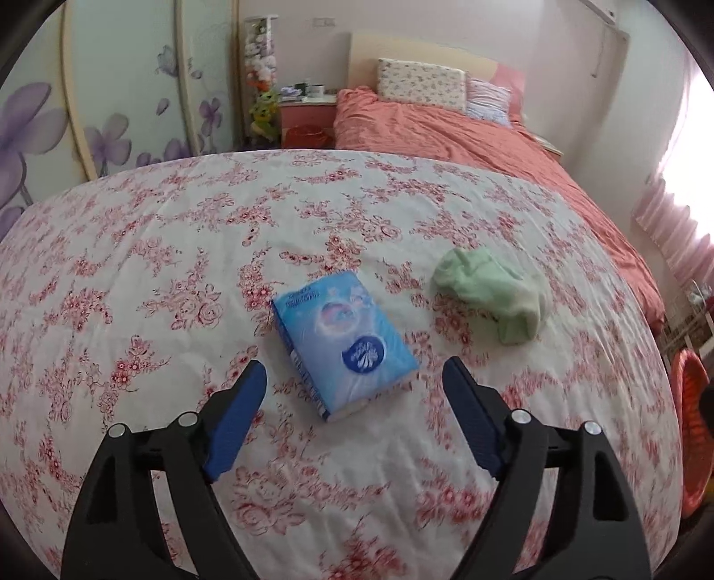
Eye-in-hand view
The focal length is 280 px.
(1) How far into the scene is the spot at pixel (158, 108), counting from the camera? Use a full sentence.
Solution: From the viewpoint of this photo, the spot at pixel (158, 108) is 84 cm away.
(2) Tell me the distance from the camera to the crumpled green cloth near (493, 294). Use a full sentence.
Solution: The z-distance from the camera to the crumpled green cloth near (493, 294) is 15 cm.
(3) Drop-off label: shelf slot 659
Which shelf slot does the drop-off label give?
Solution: The label gives shelf slot 659.
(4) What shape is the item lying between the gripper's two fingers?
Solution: It is a rectangular block with flat sides.
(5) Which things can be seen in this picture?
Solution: Blue pack, green cloth, floral fabric, pillows, curtain, gripper fingers
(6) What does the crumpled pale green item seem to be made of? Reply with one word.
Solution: Fabric
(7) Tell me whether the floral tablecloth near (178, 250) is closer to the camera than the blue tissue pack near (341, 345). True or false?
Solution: False
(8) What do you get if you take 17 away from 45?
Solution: Twenty-eight
